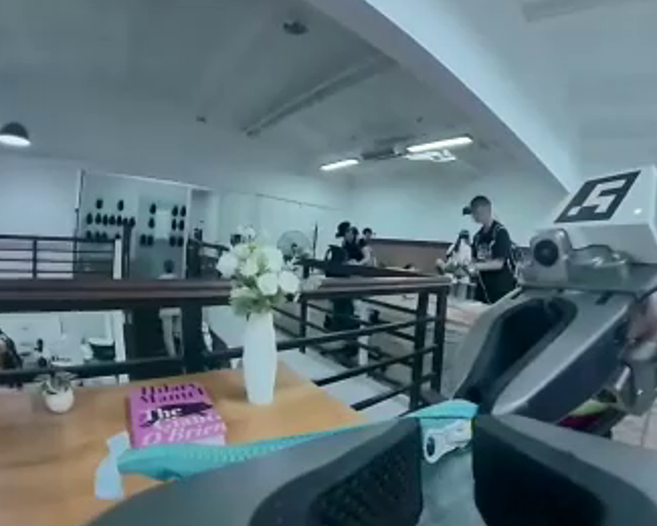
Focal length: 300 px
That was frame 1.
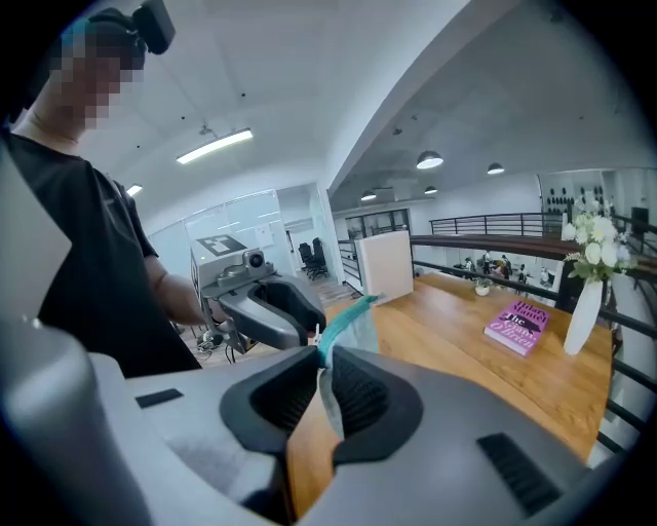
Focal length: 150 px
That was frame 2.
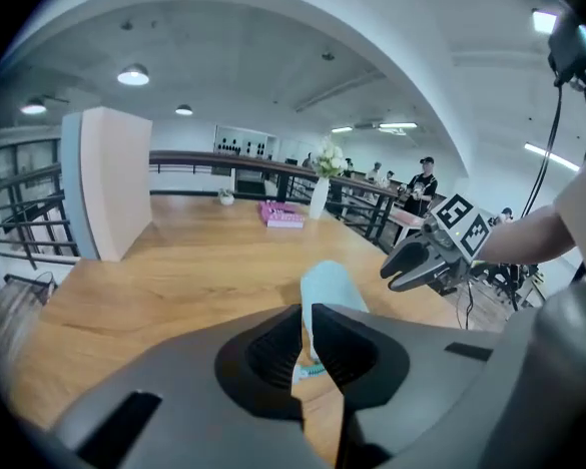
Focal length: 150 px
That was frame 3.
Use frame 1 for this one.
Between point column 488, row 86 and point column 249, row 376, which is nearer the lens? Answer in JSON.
{"value": "point column 249, row 376"}
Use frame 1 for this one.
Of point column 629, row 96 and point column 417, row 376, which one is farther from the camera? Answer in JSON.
{"value": "point column 629, row 96"}
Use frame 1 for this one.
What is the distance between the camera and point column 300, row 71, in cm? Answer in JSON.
{"value_cm": 362}
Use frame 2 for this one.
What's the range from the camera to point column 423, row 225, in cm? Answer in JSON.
{"value_cm": 579}
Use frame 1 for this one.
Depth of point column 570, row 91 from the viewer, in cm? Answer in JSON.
{"value_cm": 265}
